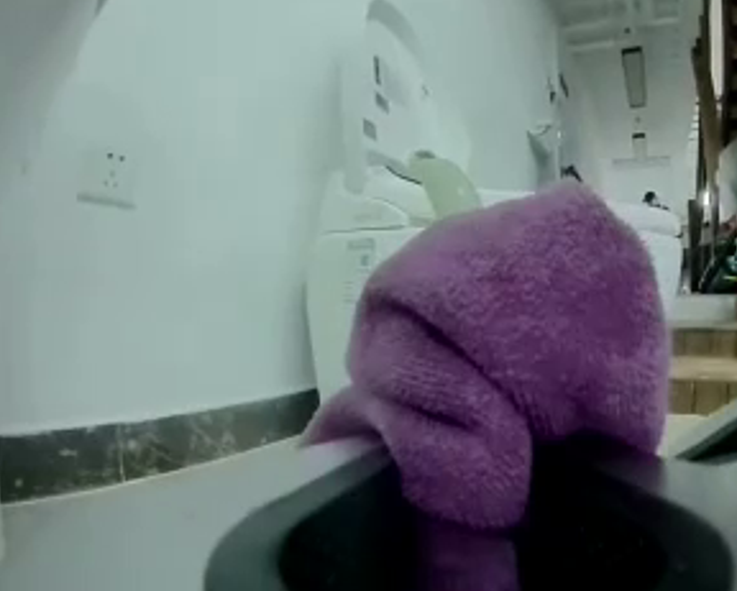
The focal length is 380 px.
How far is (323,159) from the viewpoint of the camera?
81.5 centimetres

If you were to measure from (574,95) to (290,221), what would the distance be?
3.452 metres

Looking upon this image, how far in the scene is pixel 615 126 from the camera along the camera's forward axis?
366.4 centimetres

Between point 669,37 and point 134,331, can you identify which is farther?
point 669,37

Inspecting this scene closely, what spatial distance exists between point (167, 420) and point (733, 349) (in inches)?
60.28

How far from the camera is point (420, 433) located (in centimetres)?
8.8

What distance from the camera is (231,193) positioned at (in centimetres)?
66.2

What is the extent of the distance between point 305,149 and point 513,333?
77.5 cm

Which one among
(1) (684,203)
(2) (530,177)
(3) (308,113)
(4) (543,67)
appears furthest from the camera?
(1) (684,203)

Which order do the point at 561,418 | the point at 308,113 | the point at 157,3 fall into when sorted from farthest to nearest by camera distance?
the point at 308,113, the point at 157,3, the point at 561,418

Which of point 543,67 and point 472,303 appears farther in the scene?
point 543,67

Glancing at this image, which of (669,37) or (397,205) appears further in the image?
(669,37)

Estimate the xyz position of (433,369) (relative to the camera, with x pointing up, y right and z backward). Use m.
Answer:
(-0.017, 0.015, -0.088)

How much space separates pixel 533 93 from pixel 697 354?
174.5cm

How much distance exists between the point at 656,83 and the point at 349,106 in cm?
407.0

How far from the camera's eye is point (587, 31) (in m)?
2.489

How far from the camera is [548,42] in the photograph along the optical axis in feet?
7.438

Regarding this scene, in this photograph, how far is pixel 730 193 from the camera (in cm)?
170.5

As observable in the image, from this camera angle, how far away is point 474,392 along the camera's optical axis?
8.5 cm

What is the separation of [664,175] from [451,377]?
16.050ft

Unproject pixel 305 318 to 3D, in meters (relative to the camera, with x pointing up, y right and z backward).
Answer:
(-0.048, -0.130, -0.815)

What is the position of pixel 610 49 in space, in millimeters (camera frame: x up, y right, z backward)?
(2229, 2150, -2626)

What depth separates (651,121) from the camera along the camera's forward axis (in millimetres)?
3417
